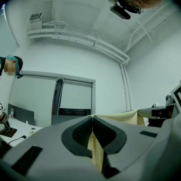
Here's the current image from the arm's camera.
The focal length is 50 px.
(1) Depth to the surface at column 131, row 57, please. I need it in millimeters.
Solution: 1591 millimeters from the camera.
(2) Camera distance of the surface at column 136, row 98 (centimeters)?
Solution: The depth is 133.6 centimeters.
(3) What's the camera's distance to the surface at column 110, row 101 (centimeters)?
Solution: Depth: 121.7 centimeters.
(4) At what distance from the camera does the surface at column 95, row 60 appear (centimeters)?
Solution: Maybe 139.1 centimeters.
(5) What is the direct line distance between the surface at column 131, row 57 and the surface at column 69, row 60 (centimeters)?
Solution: Approximately 221.4 centimeters.
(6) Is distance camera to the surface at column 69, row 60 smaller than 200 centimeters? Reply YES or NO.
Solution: YES
